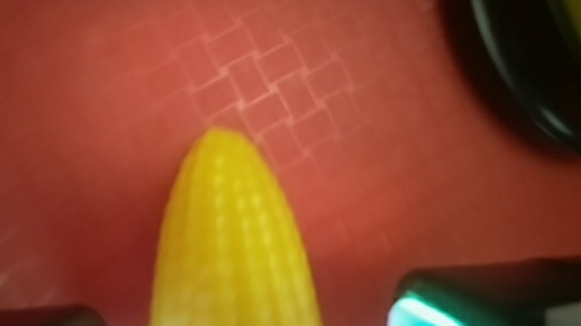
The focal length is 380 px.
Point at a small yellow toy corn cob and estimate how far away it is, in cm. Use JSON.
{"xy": [235, 281], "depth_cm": 5.8}
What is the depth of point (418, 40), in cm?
8.8
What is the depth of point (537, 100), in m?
0.08
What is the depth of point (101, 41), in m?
0.08
